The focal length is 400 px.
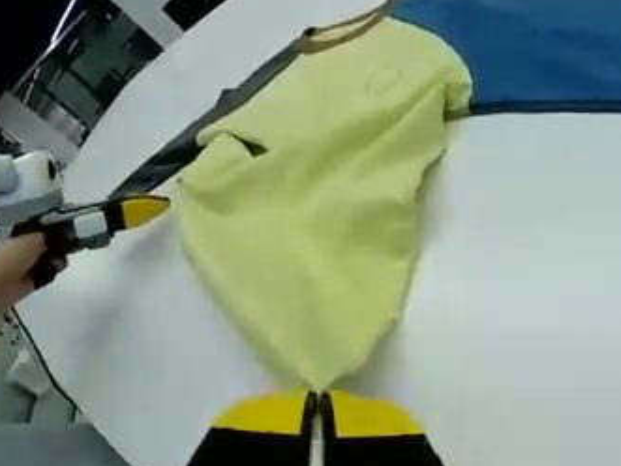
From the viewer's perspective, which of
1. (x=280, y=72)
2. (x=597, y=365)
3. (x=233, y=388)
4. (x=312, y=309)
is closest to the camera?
(x=597, y=365)

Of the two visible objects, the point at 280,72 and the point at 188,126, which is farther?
the point at 188,126

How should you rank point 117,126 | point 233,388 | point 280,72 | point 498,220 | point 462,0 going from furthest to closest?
point 117,126 > point 280,72 > point 462,0 > point 233,388 > point 498,220

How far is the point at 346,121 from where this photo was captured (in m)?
0.246

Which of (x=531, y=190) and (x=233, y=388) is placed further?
(x=233, y=388)

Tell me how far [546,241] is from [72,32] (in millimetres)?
5653

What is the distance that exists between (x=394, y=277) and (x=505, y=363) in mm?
70

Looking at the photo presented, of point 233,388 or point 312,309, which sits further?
point 233,388

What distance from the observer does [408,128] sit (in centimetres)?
21.9

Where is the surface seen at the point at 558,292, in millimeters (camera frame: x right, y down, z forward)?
(96, 24, 131)

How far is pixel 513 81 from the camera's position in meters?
0.197

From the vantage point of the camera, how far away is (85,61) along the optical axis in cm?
432.7

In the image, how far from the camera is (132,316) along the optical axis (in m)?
0.357

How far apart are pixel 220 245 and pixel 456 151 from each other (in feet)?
0.502

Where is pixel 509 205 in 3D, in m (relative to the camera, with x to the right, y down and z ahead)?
(0.089, -0.011, 0.162)

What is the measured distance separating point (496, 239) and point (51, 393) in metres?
1.698

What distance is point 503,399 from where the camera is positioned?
0.415ft

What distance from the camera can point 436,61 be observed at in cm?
24.8

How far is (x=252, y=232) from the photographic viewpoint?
24.4 cm

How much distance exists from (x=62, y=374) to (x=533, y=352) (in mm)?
512

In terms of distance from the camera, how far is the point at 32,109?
178.82 inches

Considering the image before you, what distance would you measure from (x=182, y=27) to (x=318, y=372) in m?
2.928

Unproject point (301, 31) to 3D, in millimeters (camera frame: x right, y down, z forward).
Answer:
(-13, -267, 477)
